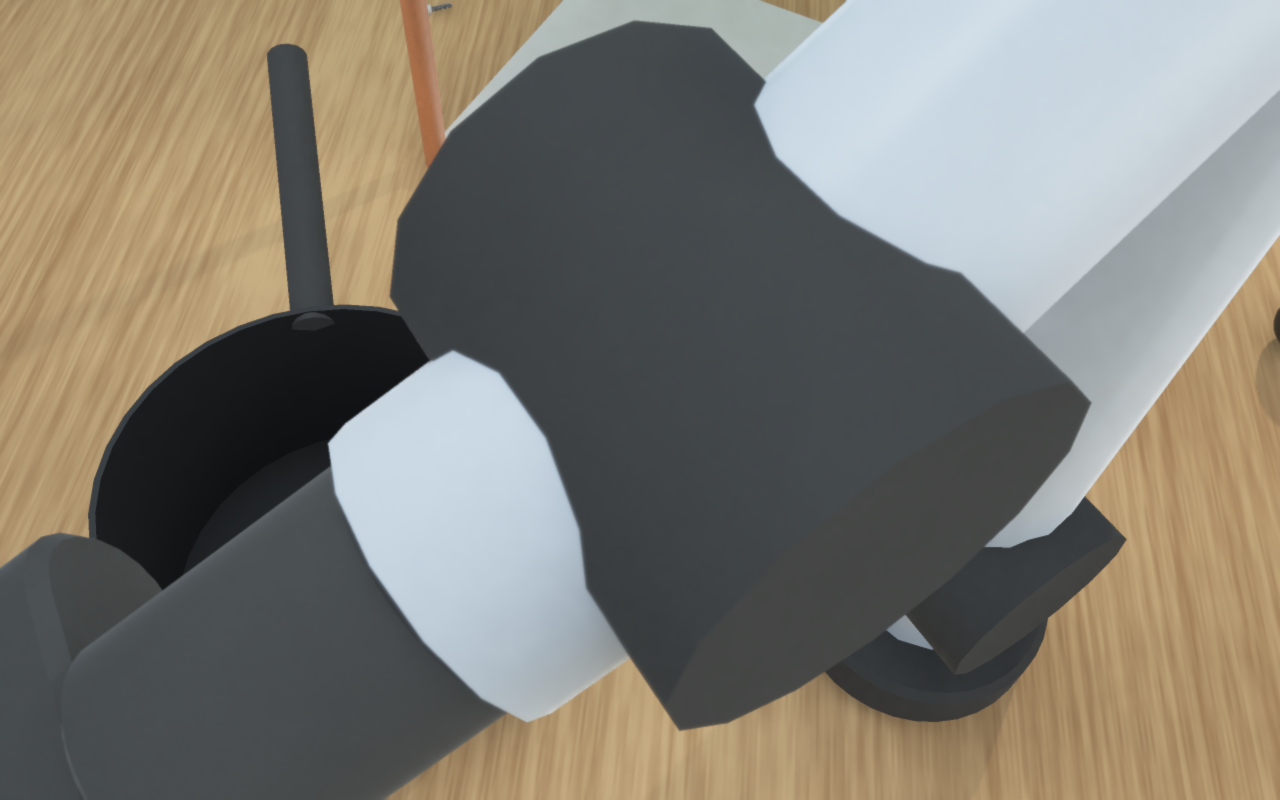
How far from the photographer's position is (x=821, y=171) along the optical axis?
20.4cm

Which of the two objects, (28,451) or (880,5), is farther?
(28,451)

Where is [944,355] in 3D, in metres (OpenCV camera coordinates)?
(0.048, -0.007, 0.182)

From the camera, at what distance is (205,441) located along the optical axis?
1.971 ft

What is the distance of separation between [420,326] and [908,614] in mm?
356

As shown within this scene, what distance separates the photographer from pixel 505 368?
0.209 meters

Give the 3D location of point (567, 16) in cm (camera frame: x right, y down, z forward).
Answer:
(-5.4, -28.4, 86.0)

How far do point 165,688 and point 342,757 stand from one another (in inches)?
1.41

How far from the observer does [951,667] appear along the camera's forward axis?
1.692ft

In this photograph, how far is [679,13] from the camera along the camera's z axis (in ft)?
2.844

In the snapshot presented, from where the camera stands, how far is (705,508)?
18.1 cm

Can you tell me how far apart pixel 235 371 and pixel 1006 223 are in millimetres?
467

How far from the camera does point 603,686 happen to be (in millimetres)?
594

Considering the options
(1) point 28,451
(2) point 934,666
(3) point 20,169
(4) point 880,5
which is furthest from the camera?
(3) point 20,169

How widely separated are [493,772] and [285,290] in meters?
0.335

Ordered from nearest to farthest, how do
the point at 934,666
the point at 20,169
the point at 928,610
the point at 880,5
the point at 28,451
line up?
1. the point at 880,5
2. the point at 928,610
3. the point at 934,666
4. the point at 28,451
5. the point at 20,169

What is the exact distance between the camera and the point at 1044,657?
2.005ft

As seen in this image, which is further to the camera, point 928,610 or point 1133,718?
point 1133,718

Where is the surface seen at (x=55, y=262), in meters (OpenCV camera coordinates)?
(-0.370, -0.087, 0.735)

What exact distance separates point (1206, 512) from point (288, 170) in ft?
1.785

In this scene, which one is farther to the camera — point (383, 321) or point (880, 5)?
point (383, 321)

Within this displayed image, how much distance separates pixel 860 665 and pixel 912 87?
413 mm

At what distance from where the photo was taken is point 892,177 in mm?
201
